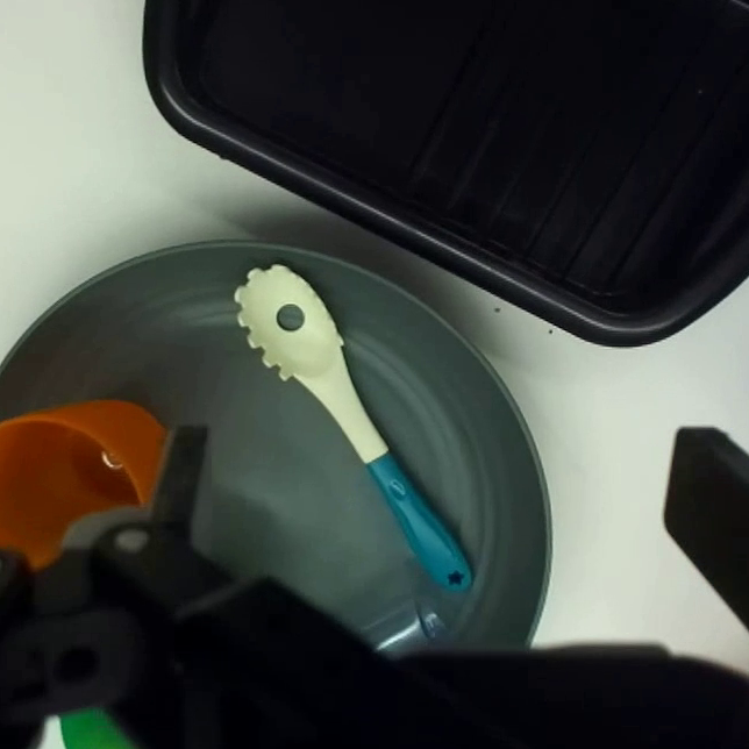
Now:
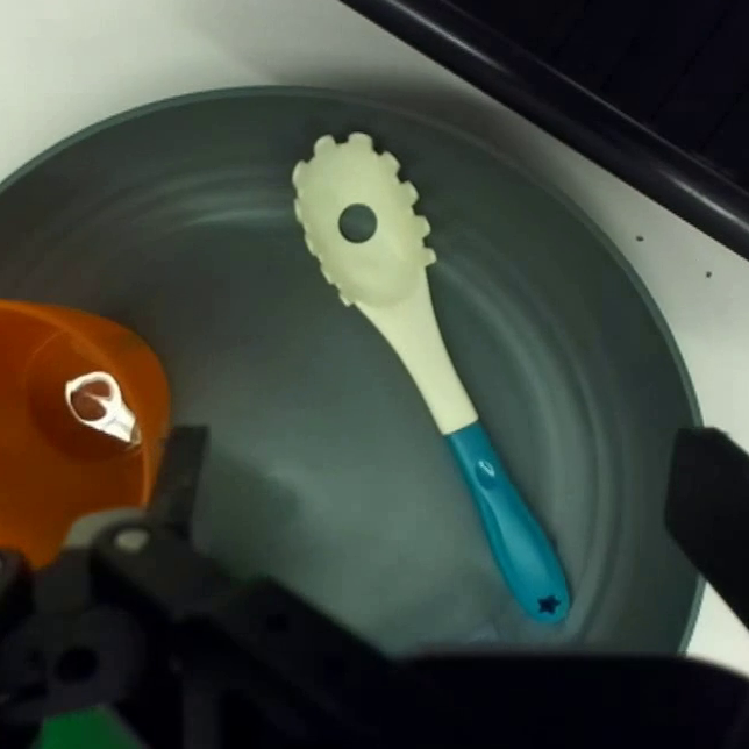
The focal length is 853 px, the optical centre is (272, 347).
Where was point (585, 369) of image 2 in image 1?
[460, 410]
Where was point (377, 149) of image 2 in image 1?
[292, 272]
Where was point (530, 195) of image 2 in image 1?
[399, 299]
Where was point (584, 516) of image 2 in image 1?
[475, 513]
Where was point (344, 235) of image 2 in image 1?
[282, 326]
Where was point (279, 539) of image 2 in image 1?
[261, 543]
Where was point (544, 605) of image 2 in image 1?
[453, 578]
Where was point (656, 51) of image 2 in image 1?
[492, 178]
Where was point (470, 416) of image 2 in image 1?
[382, 449]
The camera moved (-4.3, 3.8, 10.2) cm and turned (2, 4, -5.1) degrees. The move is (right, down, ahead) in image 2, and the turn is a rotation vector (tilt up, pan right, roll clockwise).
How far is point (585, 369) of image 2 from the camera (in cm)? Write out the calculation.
Same point in image 1: (460, 410)
Lens distortion: small
Corrected for the turn = (460, 410) rotated by (-2, -4, 5.1) degrees = (391, 453)
Disparity in x = 391 − 585 = -194 px
Pixels from centre = 391 − 272 = 119 px
Depth = (focal length × move right − pixels from centre × move ahead) / disparity = (853 × (-4.3) − 119 × 10.2) / (-194) = (-3667.9 − 1213.8) / (-194) = -4881.7 / (-194) = 25.2 cm
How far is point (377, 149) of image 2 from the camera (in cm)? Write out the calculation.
Same point in image 1: (292, 272)
Lens distortion: small
Corrected for the turn = (292, 272) rotated by (-2, -4, 5.1) degrees = (238, 301)
Disparity in y = 301 − 149 = 152 px
Pixels from centre = 301 − 347 = -46 px
Depth = (focal length × move down − pixels from centre × move ahead) / disparity = (853 × 3.8 − (-46) × 10.2) / 152 = (3241.4 − (-469.2)) / 152 = 3710.6 / 152 = 24.4 cm
